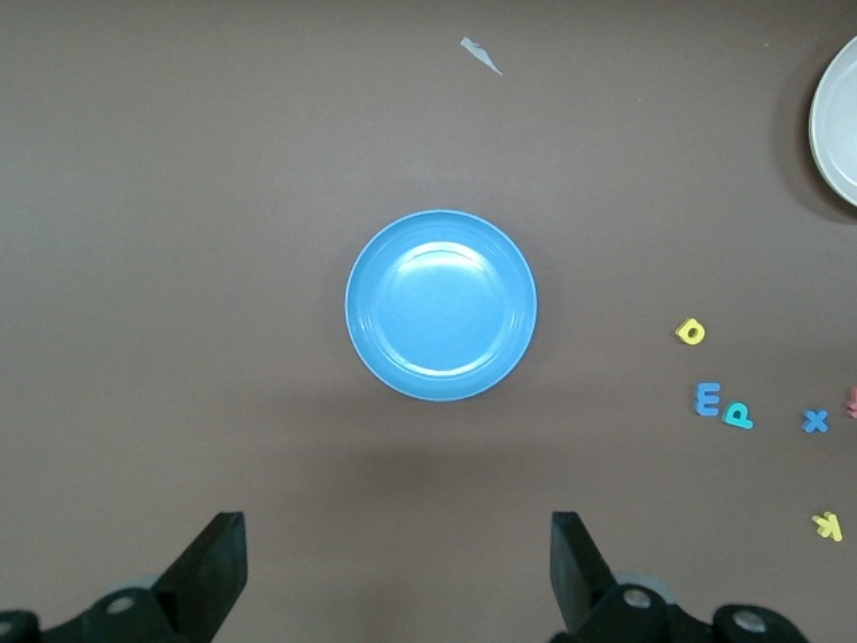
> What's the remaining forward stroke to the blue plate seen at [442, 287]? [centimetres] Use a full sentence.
Looking down the gripper's axis, the fingertips are behind the blue plate by 39.7 centimeters.
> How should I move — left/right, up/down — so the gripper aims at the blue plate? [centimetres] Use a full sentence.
Lining up the fingers on the blue plate means moving them 2.0 centimeters right and 7.0 centimeters up.
